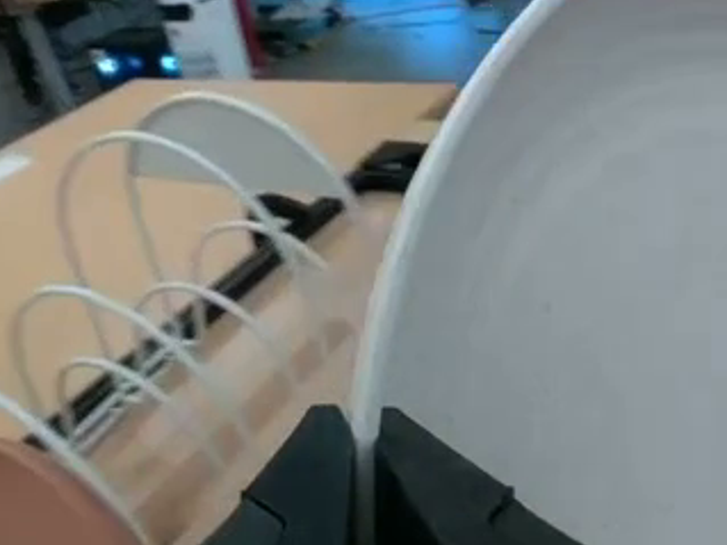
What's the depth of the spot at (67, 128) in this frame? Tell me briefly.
The camera sees the spot at (67, 128) at a depth of 52.2 in.
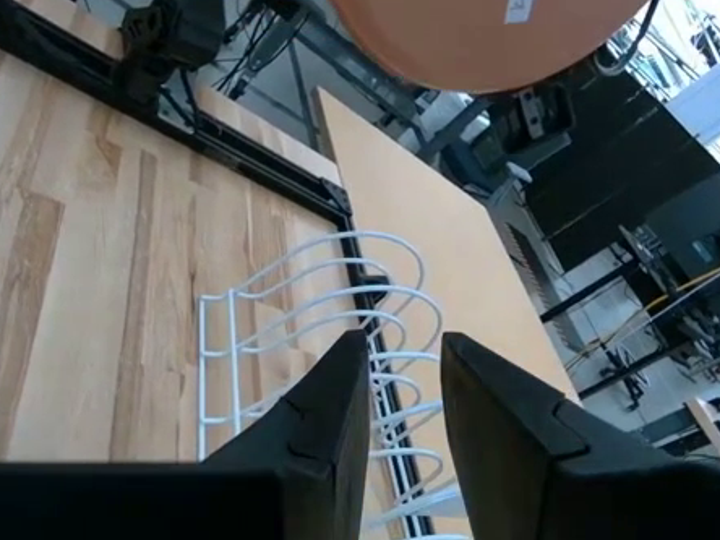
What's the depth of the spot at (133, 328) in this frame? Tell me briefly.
The camera sees the spot at (133, 328) at a depth of 18.8 in.
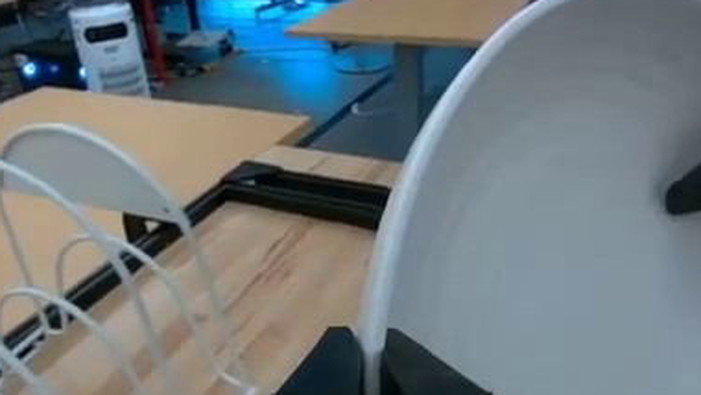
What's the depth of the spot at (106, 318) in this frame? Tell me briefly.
The camera sees the spot at (106, 318) at a depth of 22.8 in.
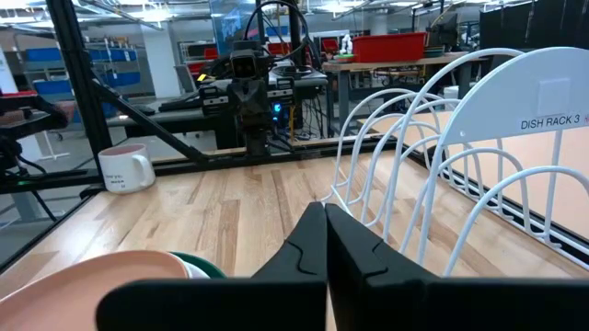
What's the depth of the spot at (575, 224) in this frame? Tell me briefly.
The camera sees the spot at (575, 224) at a depth of 15.4 in.
